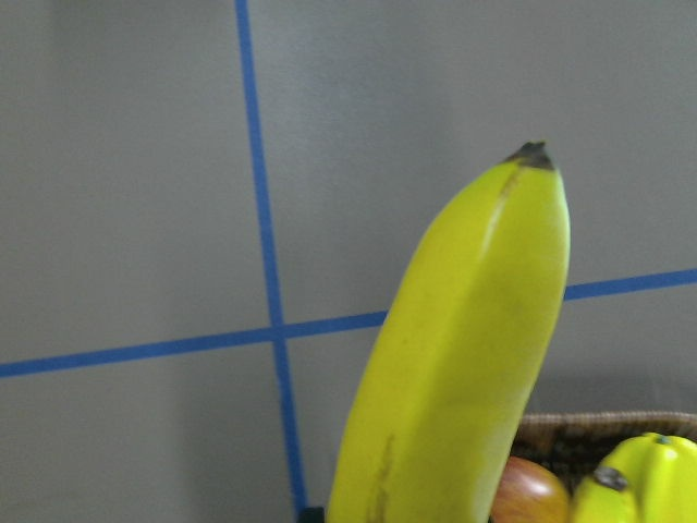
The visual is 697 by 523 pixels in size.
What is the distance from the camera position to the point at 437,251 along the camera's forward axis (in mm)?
106

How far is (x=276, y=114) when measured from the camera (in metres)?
0.40

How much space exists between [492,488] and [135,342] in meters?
0.33

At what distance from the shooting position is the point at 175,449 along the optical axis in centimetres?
35.7

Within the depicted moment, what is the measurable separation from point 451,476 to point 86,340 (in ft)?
1.16

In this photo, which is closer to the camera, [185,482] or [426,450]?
[426,450]

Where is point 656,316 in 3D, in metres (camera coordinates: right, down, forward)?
(0.219, 0.041, 0.358)

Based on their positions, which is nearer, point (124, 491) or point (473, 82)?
point (124, 491)

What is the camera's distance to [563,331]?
35.9cm

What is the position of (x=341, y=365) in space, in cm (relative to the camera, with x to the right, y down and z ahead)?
(-0.5, 7.6, 36.2)

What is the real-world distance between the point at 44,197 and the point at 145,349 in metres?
0.15

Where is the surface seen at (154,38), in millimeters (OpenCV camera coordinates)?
(-163, -185, 421)

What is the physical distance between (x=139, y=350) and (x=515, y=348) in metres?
0.34

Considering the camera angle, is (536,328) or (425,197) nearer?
(536,328)

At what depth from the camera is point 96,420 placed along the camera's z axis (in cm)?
36.4

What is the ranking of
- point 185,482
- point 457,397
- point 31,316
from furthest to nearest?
point 31,316 > point 185,482 > point 457,397

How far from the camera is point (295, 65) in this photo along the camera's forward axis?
1.342 ft

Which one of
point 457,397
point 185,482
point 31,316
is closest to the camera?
point 457,397

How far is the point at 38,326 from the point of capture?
37.9 centimetres

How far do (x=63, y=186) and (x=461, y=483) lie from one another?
0.40 meters

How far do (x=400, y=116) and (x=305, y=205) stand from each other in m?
0.10

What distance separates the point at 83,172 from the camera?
40.1 centimetres

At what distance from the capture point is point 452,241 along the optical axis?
10.3 cm
